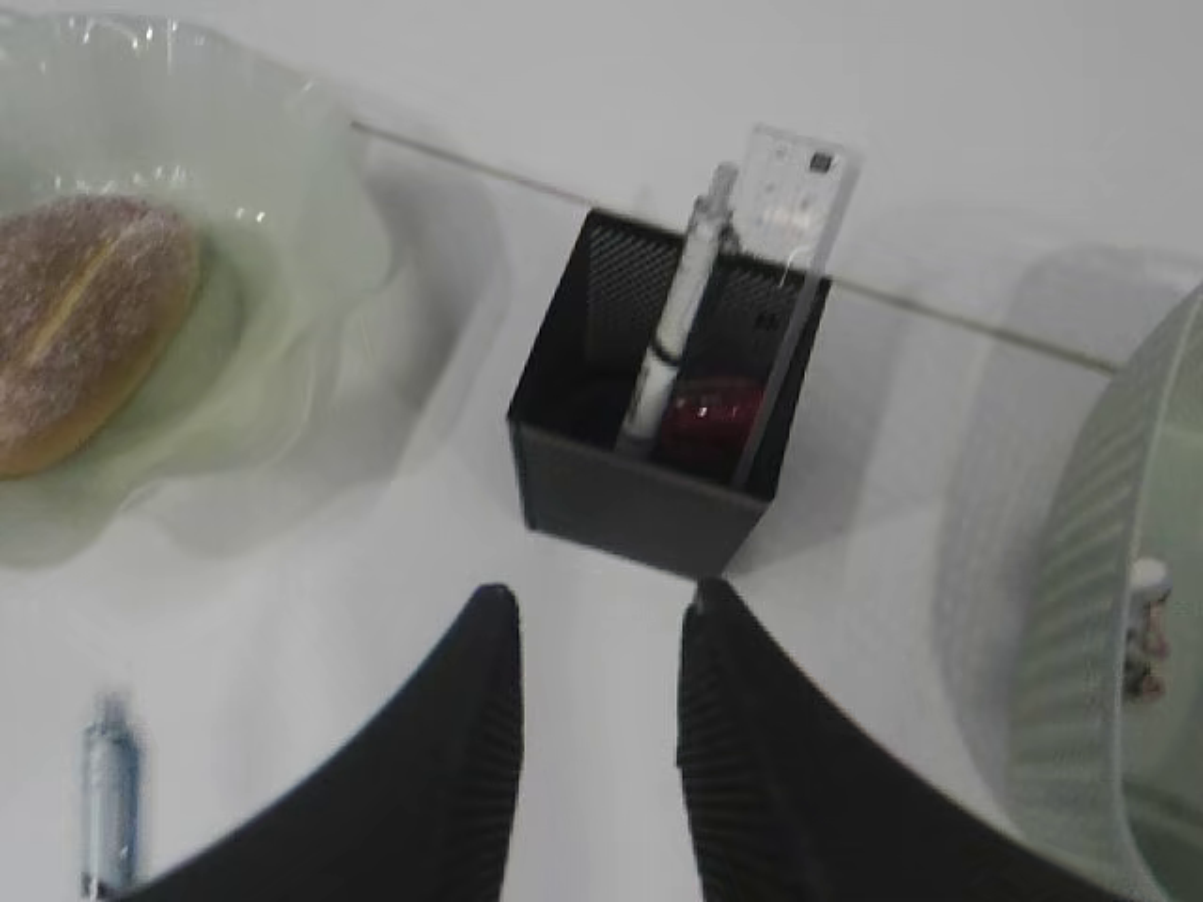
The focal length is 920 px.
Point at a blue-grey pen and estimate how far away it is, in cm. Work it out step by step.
Pixel: (109, 746)
Edge pixels: (84, 797), (136, 798)
Size in pixels = sqrt((136 - 84)**2 + (798 - 797)**2) = 52 px
Actual size ~ 1.8 cm
Distance from the camera = focal length * actual size / size in pixels = 920 * 1.8 / 52 = 31.8 cm
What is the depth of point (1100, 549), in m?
0.26
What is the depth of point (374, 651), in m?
0.32
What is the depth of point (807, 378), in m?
0.36
